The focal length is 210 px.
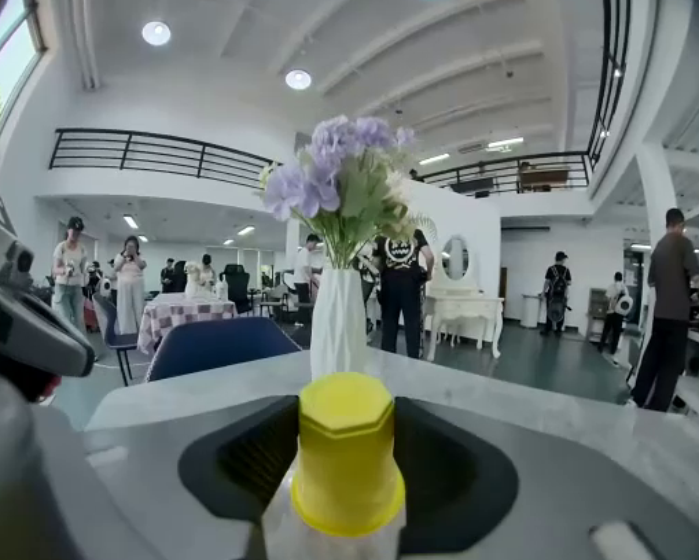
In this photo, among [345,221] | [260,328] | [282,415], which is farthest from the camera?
[260,328]

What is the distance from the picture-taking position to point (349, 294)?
0.240 m

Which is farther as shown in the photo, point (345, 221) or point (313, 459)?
point (345, 221)

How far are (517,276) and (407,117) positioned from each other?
210.26 inches

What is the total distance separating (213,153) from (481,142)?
7272mm

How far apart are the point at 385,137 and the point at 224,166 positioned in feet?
15.922

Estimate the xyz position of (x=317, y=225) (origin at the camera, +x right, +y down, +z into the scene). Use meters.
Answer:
(-0.035, -0.060, 0.225)

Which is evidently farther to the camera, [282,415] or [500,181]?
[500,181]

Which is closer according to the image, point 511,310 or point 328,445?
point 328,445

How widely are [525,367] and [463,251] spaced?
1.690 metres

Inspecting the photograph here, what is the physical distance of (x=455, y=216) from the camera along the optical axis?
9.938ft

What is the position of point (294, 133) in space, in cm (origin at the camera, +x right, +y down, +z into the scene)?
(-136.3, -371.3, 463.2)

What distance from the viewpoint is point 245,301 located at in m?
3.384

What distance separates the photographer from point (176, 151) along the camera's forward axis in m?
3.012

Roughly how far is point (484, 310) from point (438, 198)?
1.971 m

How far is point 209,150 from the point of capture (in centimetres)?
342.4

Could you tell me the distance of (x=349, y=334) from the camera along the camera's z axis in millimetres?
234

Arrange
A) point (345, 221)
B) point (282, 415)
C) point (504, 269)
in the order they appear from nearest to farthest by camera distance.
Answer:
point (282, 415), point (345, 221), point (504, 269)

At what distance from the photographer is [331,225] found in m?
0.226

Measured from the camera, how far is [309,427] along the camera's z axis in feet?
0.260

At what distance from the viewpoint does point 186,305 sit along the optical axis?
1132mm

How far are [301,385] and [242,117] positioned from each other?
5.619 m

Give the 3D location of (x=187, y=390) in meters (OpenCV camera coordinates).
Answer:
(-0.293, 0.194, 0.285)
